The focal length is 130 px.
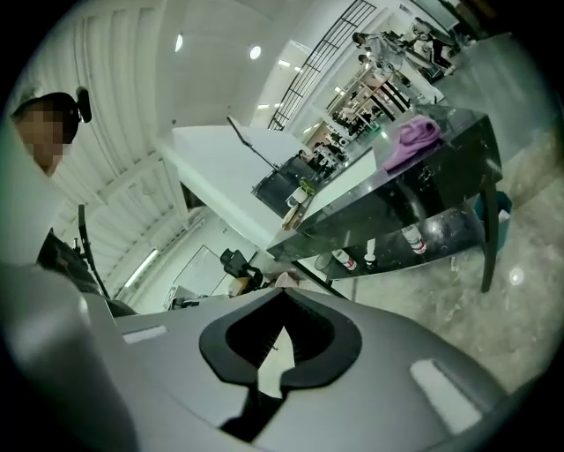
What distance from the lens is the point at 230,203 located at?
1.206m

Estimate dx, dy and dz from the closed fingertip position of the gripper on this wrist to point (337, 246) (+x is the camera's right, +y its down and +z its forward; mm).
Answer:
(201, 33, 357)

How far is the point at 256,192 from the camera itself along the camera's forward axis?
1.616 meters

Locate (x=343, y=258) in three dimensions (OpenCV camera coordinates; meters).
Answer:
(0.356, 0.211, 0.747)

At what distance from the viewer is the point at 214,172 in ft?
4.019

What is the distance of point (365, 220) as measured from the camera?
13.11 inches

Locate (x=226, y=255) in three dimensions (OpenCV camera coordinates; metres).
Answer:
(-0.955, 0.535, 2.062)

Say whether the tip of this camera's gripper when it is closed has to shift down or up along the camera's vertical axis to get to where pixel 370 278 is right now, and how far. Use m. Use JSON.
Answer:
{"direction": "down", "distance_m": 0.416}

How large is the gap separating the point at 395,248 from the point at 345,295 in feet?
2.369

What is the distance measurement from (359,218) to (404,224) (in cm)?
12.3

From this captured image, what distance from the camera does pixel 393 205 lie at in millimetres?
264

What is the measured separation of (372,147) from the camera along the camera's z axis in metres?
0.478

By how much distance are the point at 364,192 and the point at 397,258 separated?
514 millimetres

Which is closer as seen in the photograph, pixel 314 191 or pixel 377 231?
pixel 377 231

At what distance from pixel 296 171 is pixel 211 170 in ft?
4.681

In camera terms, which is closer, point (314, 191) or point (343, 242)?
point (343, 242)

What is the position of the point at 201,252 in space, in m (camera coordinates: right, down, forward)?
(-1.999, 0.700, 2.887)

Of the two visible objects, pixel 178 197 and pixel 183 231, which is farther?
pixel 183 231

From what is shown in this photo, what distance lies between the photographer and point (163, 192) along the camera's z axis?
2025 mm

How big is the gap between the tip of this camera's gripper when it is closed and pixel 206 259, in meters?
3.406

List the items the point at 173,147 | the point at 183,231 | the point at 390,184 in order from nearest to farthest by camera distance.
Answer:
the point at 390,184 → the point at 173,147 → the point at 183,231

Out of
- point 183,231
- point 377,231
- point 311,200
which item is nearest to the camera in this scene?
point 377,231

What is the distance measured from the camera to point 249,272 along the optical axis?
2201 mm

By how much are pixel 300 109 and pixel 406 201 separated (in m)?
6.033

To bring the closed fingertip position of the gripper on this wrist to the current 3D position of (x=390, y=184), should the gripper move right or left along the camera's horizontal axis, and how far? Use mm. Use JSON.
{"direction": "right", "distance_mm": 241}

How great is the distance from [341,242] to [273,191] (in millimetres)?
1373

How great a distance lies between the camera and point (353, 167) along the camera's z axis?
0.552m
